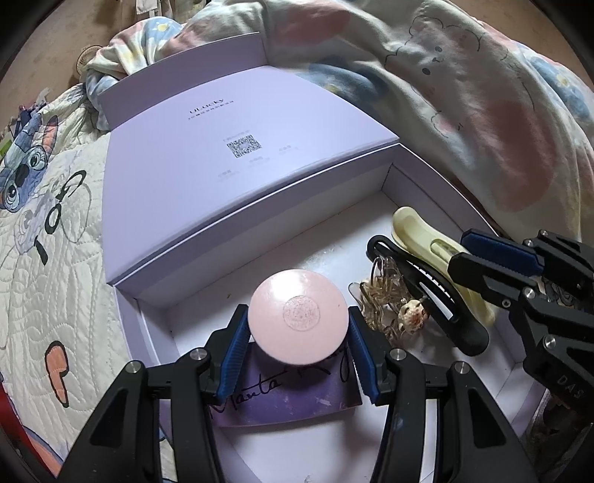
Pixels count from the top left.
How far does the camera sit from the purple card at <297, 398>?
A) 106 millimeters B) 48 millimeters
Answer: A)
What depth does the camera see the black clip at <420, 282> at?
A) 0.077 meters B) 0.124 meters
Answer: B)
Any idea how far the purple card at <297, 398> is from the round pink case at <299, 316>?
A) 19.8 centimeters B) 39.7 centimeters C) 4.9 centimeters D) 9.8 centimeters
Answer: C)
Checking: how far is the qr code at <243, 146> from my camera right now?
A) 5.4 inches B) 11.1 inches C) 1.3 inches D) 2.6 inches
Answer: A)
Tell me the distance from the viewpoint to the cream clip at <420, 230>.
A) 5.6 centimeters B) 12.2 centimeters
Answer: B)
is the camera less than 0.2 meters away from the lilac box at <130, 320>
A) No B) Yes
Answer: B)
